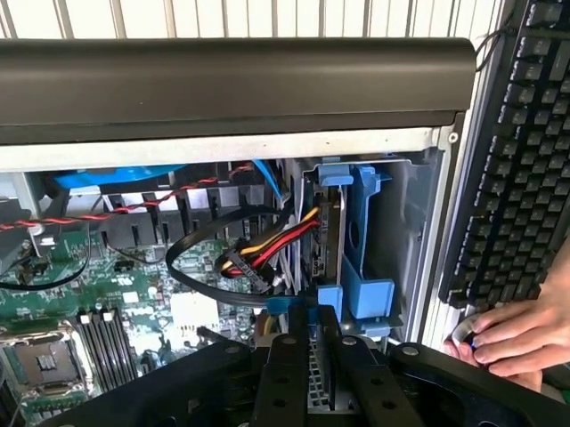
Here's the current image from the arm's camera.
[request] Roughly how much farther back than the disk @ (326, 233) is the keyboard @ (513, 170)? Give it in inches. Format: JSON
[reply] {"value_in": 6}
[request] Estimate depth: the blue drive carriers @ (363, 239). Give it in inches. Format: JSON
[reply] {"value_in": 9}
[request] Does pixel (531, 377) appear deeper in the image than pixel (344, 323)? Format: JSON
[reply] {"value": true}
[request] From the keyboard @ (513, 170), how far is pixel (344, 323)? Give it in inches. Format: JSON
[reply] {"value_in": 10}
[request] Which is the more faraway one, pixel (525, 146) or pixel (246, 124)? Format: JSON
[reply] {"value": "pixel (525, 146)"}
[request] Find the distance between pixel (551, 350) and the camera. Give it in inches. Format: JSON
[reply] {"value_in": 16}
